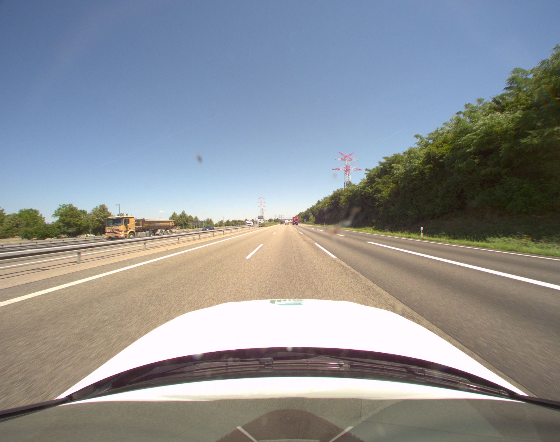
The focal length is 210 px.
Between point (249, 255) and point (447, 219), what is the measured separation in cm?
1940

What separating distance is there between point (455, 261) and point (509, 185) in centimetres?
1176

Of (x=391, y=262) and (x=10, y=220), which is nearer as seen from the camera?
(x=391, y=262)

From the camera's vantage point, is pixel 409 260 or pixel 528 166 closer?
pixel 409 260

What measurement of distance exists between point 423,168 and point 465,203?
506cm

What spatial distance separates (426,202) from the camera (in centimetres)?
2215

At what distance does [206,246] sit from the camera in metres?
14.0

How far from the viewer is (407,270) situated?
6.41 m

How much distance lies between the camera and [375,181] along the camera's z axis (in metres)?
38.2

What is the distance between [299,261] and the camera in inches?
321

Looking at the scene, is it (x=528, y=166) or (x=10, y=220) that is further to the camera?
(x=10, y=220)

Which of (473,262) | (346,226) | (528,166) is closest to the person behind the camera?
(473,262)

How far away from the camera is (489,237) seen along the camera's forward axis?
43.9 ft

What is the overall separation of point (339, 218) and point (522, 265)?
53.6 meters

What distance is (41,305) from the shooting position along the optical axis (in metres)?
4.16

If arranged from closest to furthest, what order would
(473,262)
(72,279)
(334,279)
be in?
1. (334,279)
2. (72,279)
3. (473,262)

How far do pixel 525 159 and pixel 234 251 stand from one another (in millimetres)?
18620

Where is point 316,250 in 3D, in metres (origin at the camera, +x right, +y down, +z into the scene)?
(1.75, 1.63, 11.16)

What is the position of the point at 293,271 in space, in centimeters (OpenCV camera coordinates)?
(30, 161, 664)

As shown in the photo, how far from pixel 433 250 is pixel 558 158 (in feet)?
33.6

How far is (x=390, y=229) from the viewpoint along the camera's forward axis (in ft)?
86.1

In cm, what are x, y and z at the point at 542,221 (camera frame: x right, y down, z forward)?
(1490, 8, 1208)

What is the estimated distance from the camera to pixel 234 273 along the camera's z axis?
255 inches
